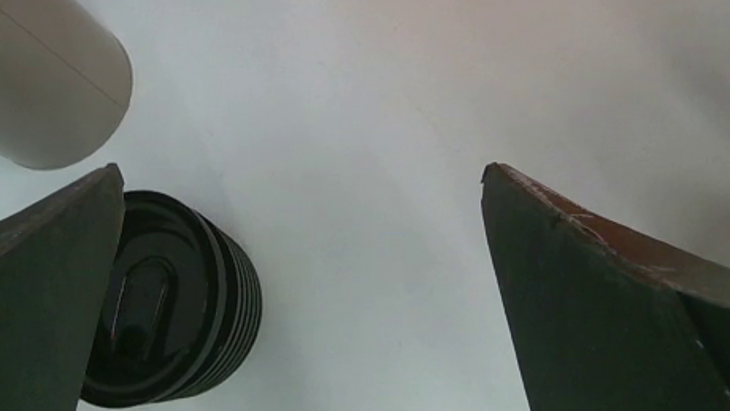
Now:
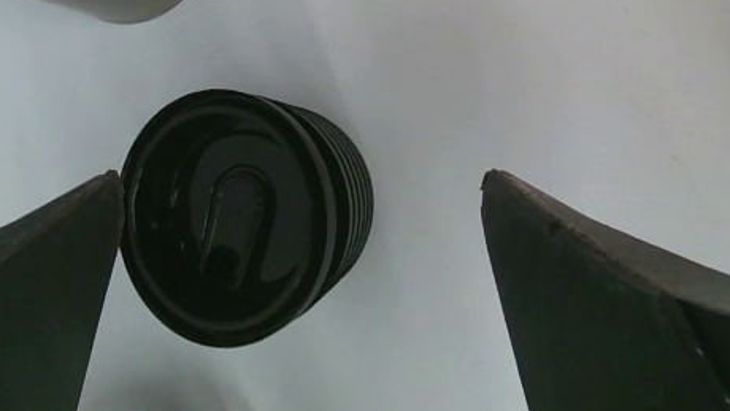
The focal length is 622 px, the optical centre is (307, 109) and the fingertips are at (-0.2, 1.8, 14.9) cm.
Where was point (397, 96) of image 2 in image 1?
[280, 212]
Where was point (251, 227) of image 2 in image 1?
[156, 309]
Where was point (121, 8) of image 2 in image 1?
[44, 154]
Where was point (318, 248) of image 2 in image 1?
[208, 319]
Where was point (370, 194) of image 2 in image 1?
[259, 293]
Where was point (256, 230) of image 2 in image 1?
[160, 312]
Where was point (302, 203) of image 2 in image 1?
[199, 286]
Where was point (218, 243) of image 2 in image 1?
[128, 324]
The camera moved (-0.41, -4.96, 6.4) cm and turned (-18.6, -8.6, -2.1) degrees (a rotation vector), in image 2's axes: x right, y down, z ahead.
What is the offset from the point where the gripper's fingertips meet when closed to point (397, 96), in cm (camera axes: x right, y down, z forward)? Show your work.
In image 1: (280, 212)
Lens distortion: small
Without the rotation = (280, 212) rotated by (18.6, 8.6, 2.1) degrees = (374, 9)
Disparity in y = 9 - 96 = -87 px
Pixels from centre = 9 - 109 = -100 px
Depth = (focal length · move down - pixels from centre · move ahead) / disparity = (622 · (-4.96) - (-100) · 6.4) / (-87) = (-3085.12 - (-640)) / (-87) = -2445.12 / (-87) = 28.1 cm
Right of the camera = (x - centre x) · depth / focal length = (397 - 307) · 28.1 / 622 = 4.1 cm
Down from the camera = (y - centre y) · depth / focal length = (96 - 109) · 28.1 / 622 = -0.6 cm
From the fingertips = (right, down, depth) - fingertips = (4.1, -0.6, 28.1) - (-0.2, 1.8, 14.9) = (4.3, -2.4, 13.2) cm
Between the fingers? no
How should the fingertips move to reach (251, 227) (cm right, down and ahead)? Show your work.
In image 1: (156, 309)
Lens distortion: small
Without the rotation = (156, 309) rotated by (18.6, 8.6, 2.1) degrees = (254, 95)
Disparity in y = 95 - 227 = -132 px
Pixels from centre = 95 - 109 = -14 px
Depth = (focal length · move down - pixels from centre · move ahead) / disparity = (622 · (-4.96) - (-14) · 6.4) / (-132) = (-3085.12 - (-89.6)) / (-132) = -2995.52 / (-132) = 22.7 cm
Right of the camera = (x - centre x) · depth / focal length = (251 - 307) · 22.7 / 622 = -2.0 cm
Down from the camera = (y - centre y) · depth / focal length = (227 - 109) · 22.7 / 622 = 4.3 cm
From the fingertips = (right, down, depth) - fingertips = (-2.0, 4.3, 22.7) - (-0.2, 1.8, 14.9) = (-1.8, 2.5, 7.8) cm
Between the fingers? no
